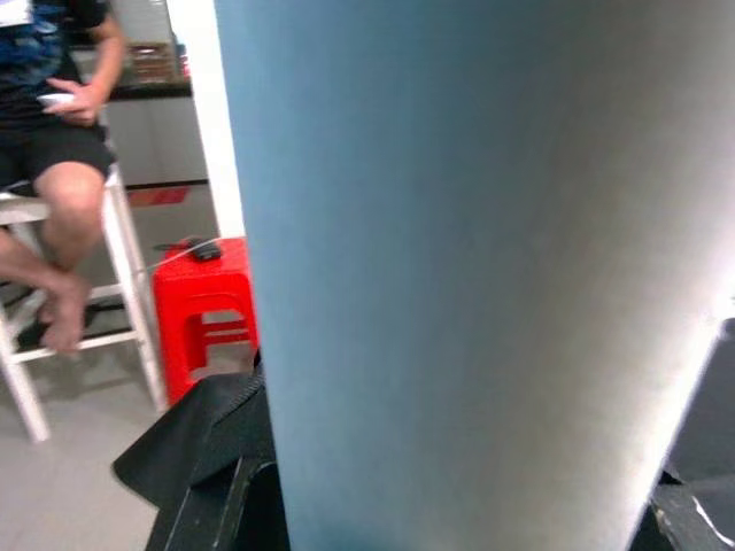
From the surface at (534,17) to the surface at (658,506) it is 6 cm.
In this image, the depth of the surface at (254,535) is roughly 6 cm.
The Euclidean distance from the surface at (617,335) to the surface at (254,535) measures 5 cm.
In the comparison between the surface at (314,524) and the surface at (534,17), the closer to the camera is the surface at (534,17).
The distance from the camera to the surface at (595,287) is 4 cm.
From the lens, the surface at (658,506) is about 6 cm away.
The z-distance from the camera to the surface at (617,335) is 5 cm.
